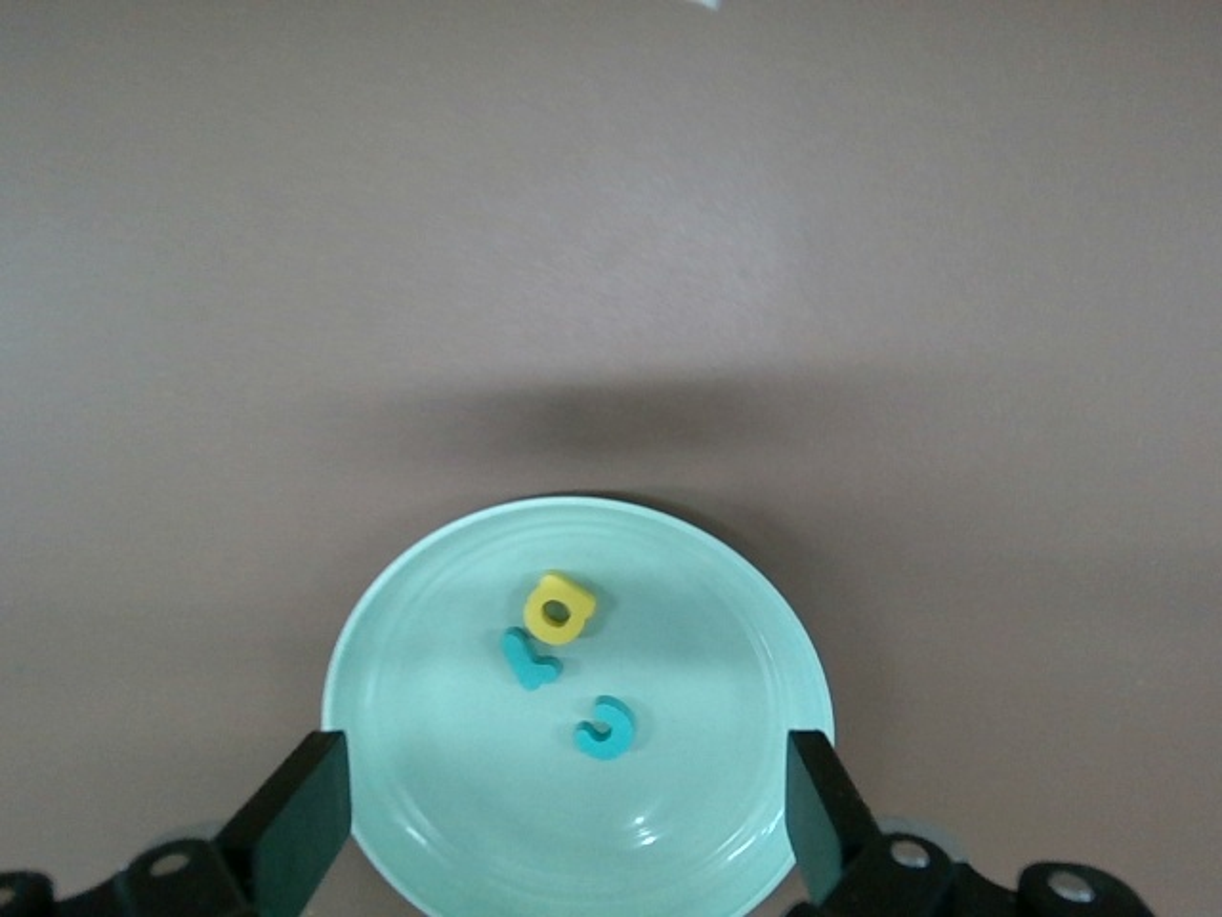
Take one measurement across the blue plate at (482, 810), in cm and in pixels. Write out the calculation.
Physical size ≈ 19.2 cm
Edge pixels: (323, 706), (829, 706)
Size in the image = 829 − 323 = 506 px
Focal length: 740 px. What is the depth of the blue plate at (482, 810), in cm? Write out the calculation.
Depth = focal length × physical size / size in the image = 740 × 19.2 / 506 = 28.1 cm
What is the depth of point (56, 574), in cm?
30.5
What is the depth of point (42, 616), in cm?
30.9
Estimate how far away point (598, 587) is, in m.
0.287
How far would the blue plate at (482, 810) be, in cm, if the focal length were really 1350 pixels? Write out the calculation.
Depth = focal length × physical size / size in the image = 1350 × 19.2 / 506 = 51.2 cm
